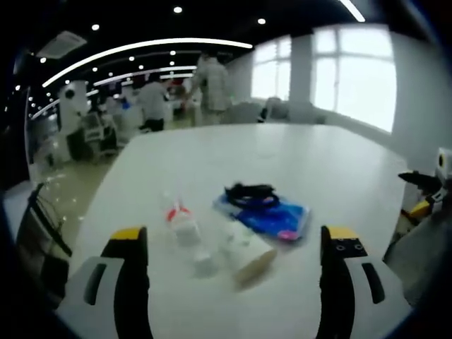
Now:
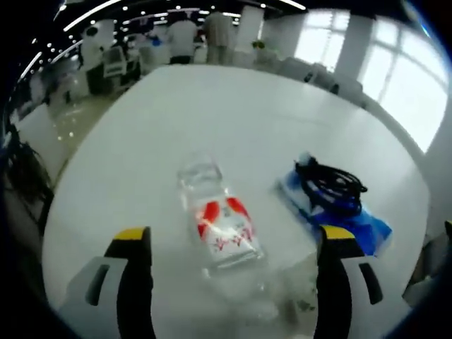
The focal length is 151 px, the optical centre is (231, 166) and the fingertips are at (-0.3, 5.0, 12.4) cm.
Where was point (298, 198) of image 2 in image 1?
[228, 208]
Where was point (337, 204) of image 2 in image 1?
[250, 204]
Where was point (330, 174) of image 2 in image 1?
[254, 189]
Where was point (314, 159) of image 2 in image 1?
[240, 183]
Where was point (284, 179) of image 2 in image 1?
[218, 199]
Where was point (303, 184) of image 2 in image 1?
[230, 200]
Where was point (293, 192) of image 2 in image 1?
[224, 205]
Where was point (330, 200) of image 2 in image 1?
[245, 203]
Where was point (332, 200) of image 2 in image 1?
[245, 202]
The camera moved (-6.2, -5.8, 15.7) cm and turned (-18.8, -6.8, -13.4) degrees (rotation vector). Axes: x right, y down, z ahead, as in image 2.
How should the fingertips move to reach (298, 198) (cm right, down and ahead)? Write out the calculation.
Same point in image 1: (228, 208)
Lens distortion: too large to triangulate
Estimated depth: about 17.7 cm
Right of the camera: about 8.5 cm
Down from the camera: about 4.1 cm
Offset = (right, down, depth) - fingertips = (8.5, 4.1, 17.7) - (-0.3, 5.0, 12.4) = (8.8, -0.9, 5.3) cm
Between the fingers? no
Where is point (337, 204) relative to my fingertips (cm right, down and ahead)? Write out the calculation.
Same point in image 1: (250, 204)
Lens distortion: too large to triangulate
Estimated depth: about 15.2 cm
Right of the camera: about 13.5 cm
Down from the camera: about 4.8 cm
Offset = (right, down, depth) - fingertips = (13.5, 4.8, 15.2) - (-0.3, 5.0, 12.4) = (13.8, -0.2, 2.8) cm
Between the fingers? no
